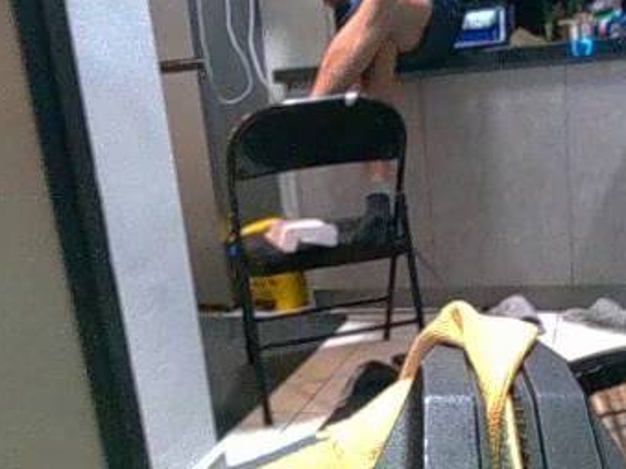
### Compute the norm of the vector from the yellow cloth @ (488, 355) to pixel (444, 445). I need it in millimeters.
17 mm

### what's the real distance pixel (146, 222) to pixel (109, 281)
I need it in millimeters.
131 mm

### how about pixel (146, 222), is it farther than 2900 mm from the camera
no

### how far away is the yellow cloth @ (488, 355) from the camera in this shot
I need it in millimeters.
93 mm

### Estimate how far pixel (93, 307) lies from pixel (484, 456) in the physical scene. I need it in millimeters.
1105 mm

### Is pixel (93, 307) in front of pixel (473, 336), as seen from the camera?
no

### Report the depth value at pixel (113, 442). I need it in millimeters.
1160 mm

